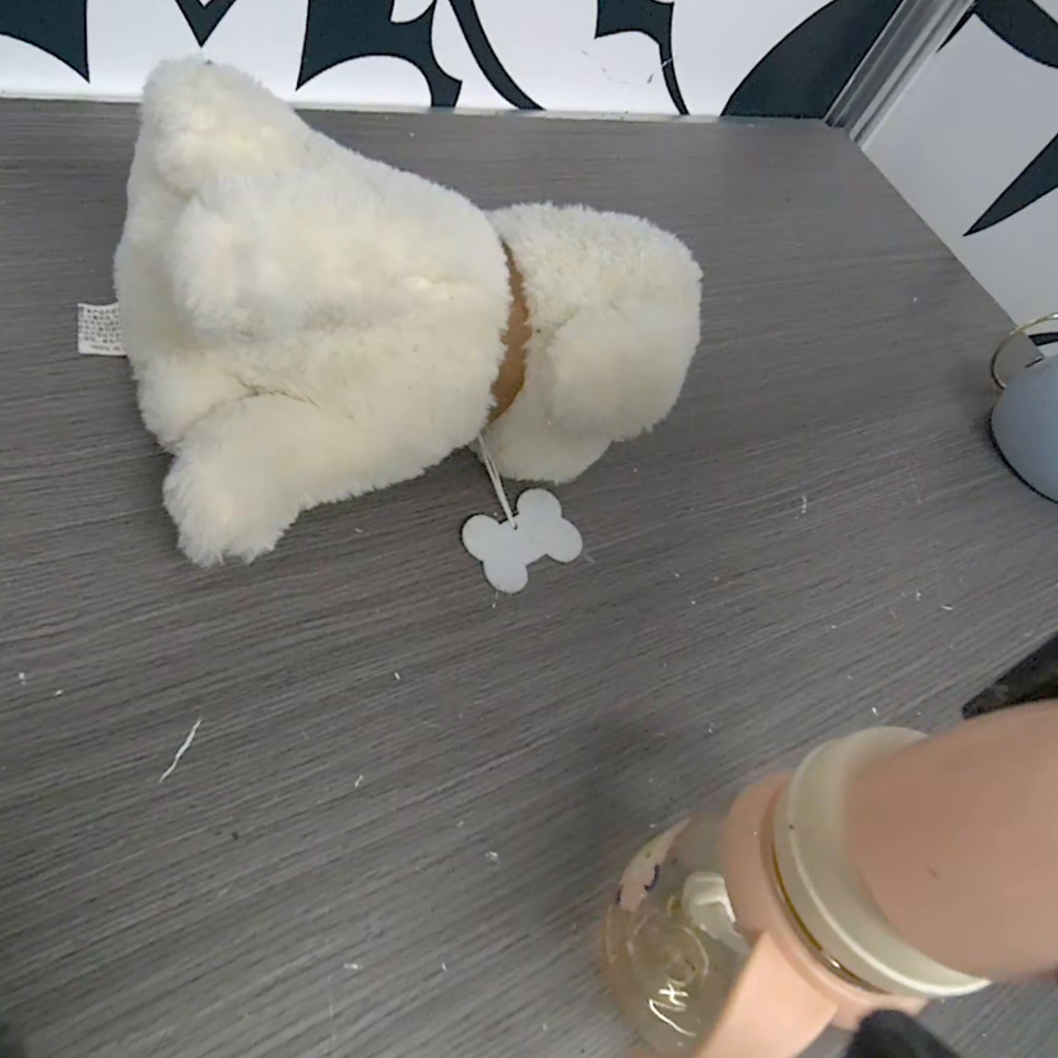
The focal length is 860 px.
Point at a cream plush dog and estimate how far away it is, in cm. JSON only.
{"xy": [358, 319], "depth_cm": 28.8}
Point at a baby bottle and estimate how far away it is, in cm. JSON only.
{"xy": [919, 867], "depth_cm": 17.3}
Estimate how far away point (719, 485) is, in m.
0.441
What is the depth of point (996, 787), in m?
0.165
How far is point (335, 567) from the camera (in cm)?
34.1
